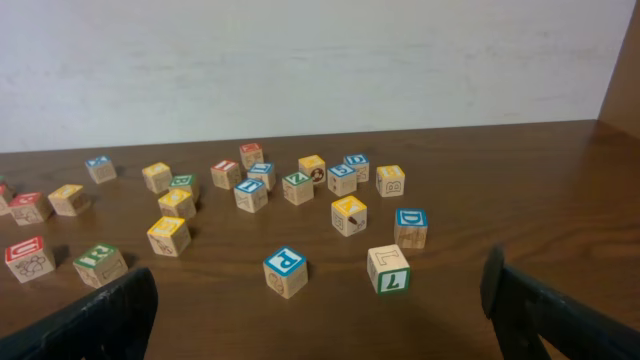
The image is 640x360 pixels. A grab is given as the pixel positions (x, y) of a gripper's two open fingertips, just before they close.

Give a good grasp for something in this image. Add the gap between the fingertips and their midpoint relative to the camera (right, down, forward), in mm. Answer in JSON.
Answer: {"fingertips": [[370, 188], [408, 184]], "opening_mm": 53, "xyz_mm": [98, 11, 441]}

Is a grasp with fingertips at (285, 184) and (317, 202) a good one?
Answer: Yes

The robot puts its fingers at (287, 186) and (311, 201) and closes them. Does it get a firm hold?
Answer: Yes

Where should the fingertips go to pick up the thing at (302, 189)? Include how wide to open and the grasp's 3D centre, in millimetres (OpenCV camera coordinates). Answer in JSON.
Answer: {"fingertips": [[274, 192], [323, 195]], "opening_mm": 68, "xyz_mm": [-25, 20, 436]}

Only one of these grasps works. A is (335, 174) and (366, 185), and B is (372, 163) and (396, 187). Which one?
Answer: A

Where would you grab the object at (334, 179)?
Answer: [[330, 194], [361, 184]]

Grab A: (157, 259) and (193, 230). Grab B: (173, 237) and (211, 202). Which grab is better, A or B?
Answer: A

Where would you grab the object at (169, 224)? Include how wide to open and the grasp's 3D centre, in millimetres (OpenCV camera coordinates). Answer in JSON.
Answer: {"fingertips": [[138, 252], [204, 232]], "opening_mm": 71, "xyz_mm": [-162, 72, 362]}

